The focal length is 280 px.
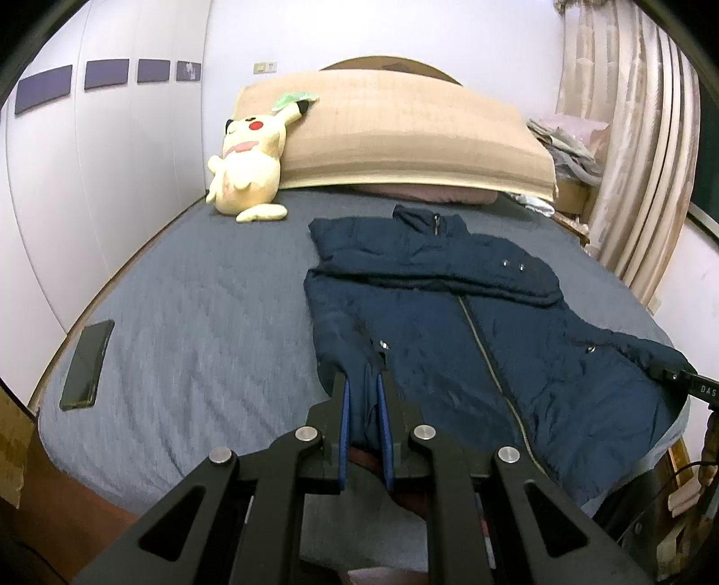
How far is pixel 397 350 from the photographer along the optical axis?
30.7cm

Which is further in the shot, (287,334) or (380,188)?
(380,188)

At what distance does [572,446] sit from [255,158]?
0.770m

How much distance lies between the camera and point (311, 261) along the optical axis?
0.465 m

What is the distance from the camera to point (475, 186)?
755 mm

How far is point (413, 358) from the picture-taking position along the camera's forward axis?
11.72 inches

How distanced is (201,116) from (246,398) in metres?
2.131

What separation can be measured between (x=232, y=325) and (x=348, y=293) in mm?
165

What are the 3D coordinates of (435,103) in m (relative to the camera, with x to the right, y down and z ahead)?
(0.249, -0.672, 0.696)

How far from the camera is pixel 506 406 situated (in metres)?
0.251

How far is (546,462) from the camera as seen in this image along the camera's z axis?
0.194 m

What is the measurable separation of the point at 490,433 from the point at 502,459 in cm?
20.0

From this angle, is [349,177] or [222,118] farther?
[222,118]

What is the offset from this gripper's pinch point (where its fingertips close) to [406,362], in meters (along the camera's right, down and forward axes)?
(0.052, 0.024, 0.164)

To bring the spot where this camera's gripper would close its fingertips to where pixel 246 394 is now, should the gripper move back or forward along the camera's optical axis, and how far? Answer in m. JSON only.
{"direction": "forward", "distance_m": 0.128}

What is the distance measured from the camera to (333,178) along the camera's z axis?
754mm

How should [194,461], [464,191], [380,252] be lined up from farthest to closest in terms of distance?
[464,191] → [380,252] → [194,461]

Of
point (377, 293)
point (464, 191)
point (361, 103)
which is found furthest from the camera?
point (464, 191)

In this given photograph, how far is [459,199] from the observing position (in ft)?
2.772

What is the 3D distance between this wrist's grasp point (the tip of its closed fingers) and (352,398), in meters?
0.021

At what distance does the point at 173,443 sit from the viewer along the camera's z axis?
0.649ft

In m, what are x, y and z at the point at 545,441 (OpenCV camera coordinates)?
(0.193, 0.138, 0.212)

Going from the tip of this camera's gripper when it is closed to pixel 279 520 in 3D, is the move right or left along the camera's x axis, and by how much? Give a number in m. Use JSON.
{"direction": "left", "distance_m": 0.017}

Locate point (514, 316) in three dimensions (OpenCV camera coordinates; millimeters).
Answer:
(242, 12, 381)

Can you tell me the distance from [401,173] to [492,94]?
61.05 inches

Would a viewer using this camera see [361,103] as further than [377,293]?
Yes

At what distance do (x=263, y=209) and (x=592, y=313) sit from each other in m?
0.784
